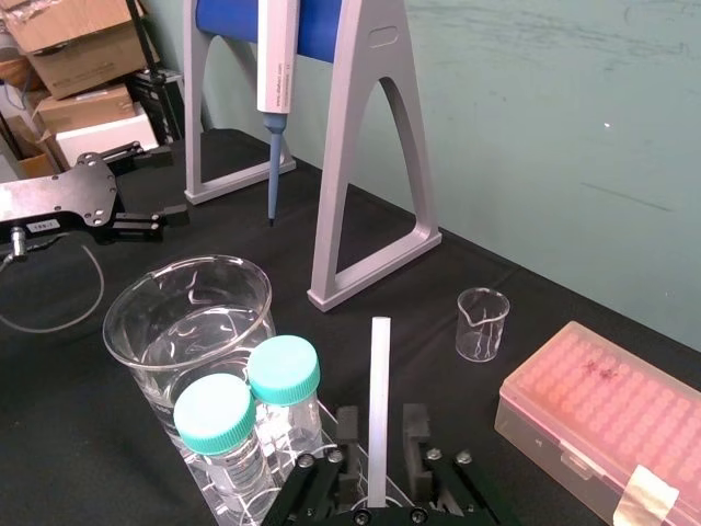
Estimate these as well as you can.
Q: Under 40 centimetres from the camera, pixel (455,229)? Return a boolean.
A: False
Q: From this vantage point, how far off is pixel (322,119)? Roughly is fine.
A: 102 centimetres
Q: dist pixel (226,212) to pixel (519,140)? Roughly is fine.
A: 45 centimetres
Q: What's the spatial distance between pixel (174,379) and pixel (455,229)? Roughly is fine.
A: 73 centimetres
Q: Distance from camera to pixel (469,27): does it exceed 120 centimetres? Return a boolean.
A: False
